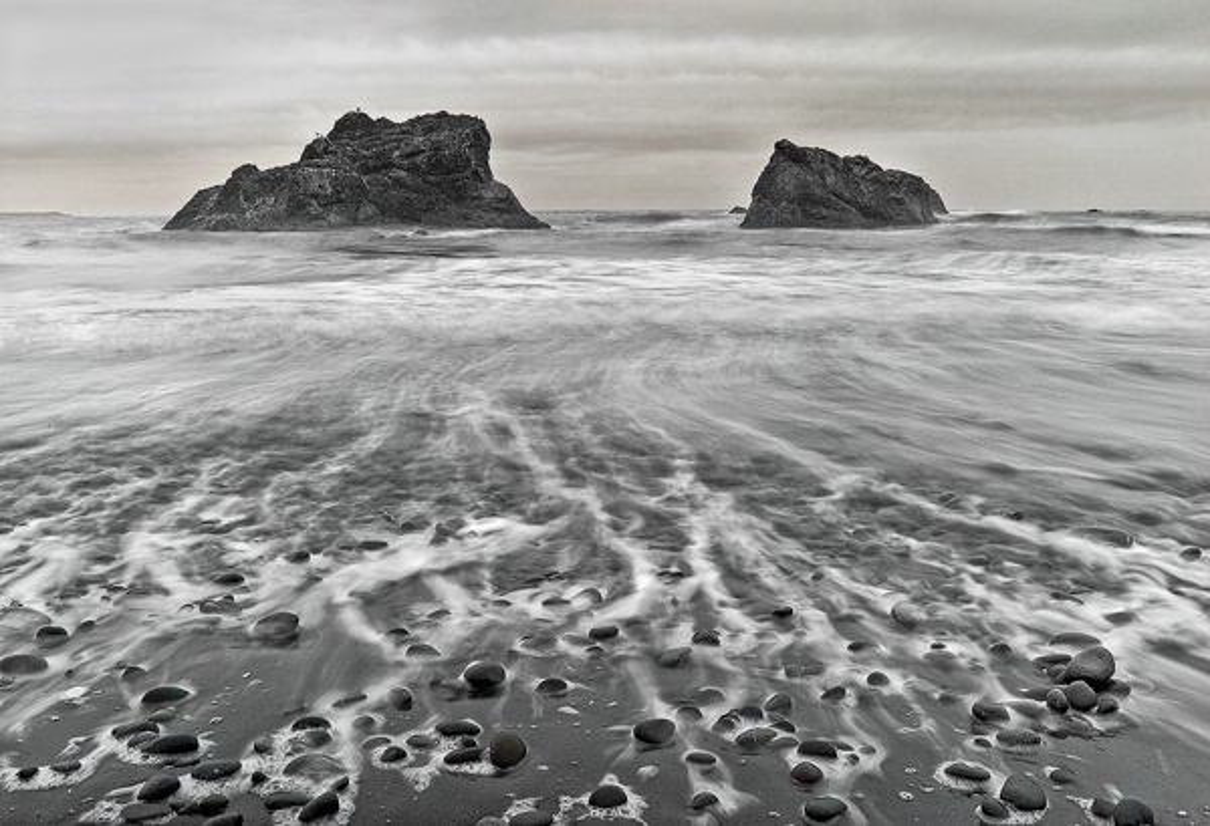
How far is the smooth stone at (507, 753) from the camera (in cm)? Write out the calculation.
Edges: (487, 751), (527, 751)
Actual span ≈ 12.9 cm
Span in the image = 527 - 487 = 40 px
Focal length ≈ 910 px
Distance = focal length * actual span / span in the image = 910 * 12.9 / 40 = 293.5 cm
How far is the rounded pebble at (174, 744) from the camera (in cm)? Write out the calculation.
Edges: (141, 750), (200, 745)
Actual span ≈ 18.8 cm
Span in the image = sqrt((200 - 141)^2 + (750 - 745)^2) = 59 px
Distance = focal length * actual span / span in the image = 910 * 18.8 / 59 = 290.0 cm
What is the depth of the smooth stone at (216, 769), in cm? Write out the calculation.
Edges: (190, 772), (240, 768)
Actual span ≈ 15.5 cm
Span in the image = sqrt((240 - 190)^2 + (772 - 768)^2) = 50 px
Distance = focal length * actual span / span in the image = 910 * 15.5 / 50 = 282.1 cm
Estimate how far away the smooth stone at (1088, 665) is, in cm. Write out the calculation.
Edges: (1064, 668), (1116, 668)
Actual span ≈ 19.4 cm
Span in the image = 1116 - 1064 = 52 px
Distance = focal length * actual span / span in the image = 910 * 19.4 / 52 = 339.5 cm
